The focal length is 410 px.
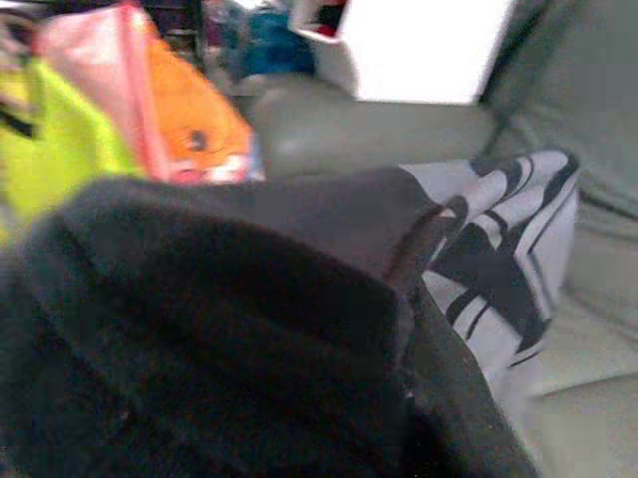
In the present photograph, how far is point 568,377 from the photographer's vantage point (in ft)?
1.72

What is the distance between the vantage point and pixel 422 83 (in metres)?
0.85

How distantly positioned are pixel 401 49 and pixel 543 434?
69.8 centimetres

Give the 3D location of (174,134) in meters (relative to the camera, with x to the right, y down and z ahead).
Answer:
(-0.182, -0.126, 0.505)

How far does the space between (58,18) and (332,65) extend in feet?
1.84

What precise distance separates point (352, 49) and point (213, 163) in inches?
16.86

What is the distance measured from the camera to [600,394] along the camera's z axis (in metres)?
0.52

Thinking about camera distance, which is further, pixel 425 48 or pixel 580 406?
pixel 425 48

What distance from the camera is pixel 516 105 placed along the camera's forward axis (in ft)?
2.85

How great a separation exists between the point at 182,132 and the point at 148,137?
0.04 m

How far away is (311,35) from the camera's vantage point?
93.8cm

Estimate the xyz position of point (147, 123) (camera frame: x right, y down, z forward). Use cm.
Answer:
(-21.2, -13.6, 49.3)

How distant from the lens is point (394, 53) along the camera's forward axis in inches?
31.50

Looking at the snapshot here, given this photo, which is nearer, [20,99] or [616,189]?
[20,99]

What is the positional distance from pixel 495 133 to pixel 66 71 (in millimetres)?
795

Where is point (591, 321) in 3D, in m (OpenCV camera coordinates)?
(0.423, 0.135, 0.615)

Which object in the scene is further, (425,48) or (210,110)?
(425,48)

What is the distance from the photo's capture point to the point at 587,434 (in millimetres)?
464

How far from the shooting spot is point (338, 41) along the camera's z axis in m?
0.82

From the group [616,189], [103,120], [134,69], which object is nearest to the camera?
[103,120]

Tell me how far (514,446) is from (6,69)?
626mm

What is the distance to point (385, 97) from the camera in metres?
0.84

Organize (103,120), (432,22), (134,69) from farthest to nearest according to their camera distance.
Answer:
(432,22) → (134,69) → (103,120)
